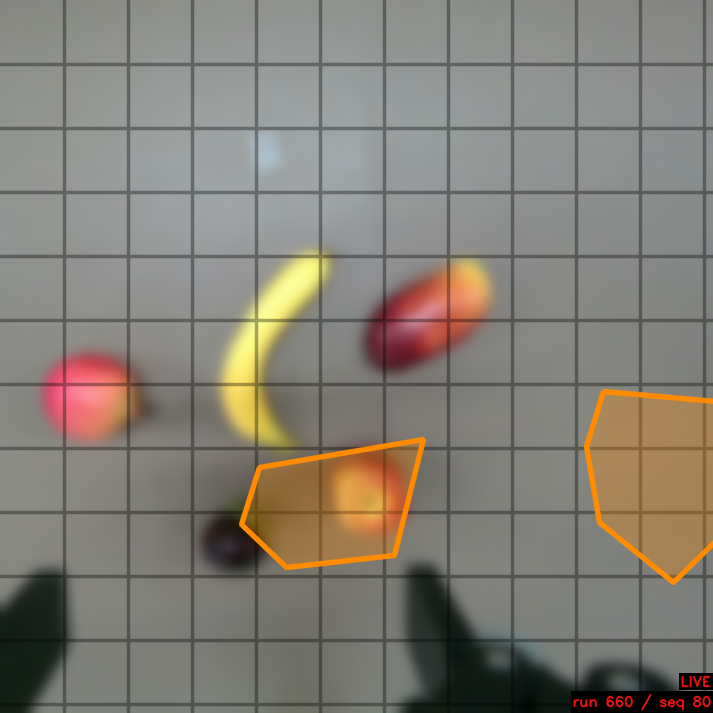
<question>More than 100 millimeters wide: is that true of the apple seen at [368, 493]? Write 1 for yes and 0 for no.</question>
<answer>0</answer>
